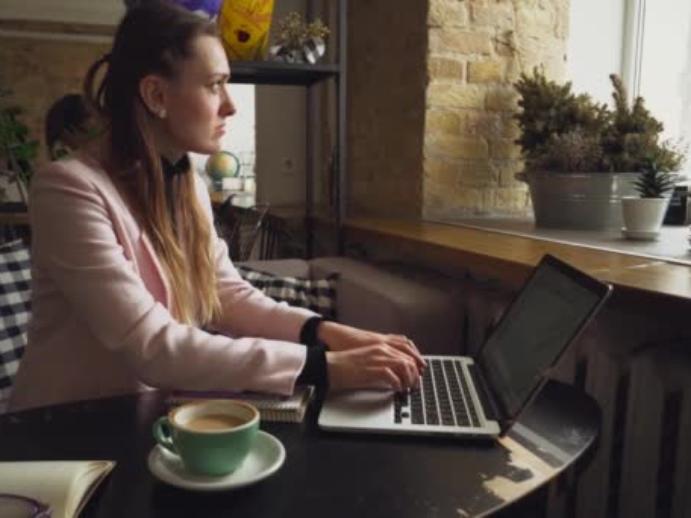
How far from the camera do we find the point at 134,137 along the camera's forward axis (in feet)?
3.52

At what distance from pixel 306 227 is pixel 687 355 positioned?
5.45 ft

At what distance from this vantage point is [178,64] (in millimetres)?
1053

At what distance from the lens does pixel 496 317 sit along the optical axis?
148 centimetres

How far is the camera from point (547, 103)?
6.09ft

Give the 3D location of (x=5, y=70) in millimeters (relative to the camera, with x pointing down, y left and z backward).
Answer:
(-2049, 3691, -6353)

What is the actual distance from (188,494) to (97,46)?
7.28 m

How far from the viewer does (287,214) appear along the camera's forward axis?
272cm

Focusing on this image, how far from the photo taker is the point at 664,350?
113 centimetres

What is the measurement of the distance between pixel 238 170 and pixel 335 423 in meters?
5.65

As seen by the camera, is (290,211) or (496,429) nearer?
(496,429)

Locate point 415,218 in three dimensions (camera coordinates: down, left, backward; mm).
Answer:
(-141, -244, -2142)

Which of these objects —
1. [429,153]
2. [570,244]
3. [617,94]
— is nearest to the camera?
[570,244]

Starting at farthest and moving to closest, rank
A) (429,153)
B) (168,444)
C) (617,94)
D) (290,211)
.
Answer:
1. (290,211)
2. (429,153)
3. (617,94)
4. (168,444)

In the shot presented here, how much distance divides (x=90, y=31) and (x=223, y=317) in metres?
6.46

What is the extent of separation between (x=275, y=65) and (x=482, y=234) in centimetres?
88

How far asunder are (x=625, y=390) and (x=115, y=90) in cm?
110

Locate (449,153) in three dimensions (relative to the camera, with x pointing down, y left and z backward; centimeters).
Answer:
(-36, -35, -211)

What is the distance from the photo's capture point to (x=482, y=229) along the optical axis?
181 cm

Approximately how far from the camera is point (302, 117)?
120 inches

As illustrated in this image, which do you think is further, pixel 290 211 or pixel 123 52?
pixel 290 211

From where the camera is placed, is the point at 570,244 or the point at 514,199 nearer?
the point at 570,244

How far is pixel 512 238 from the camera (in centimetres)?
160
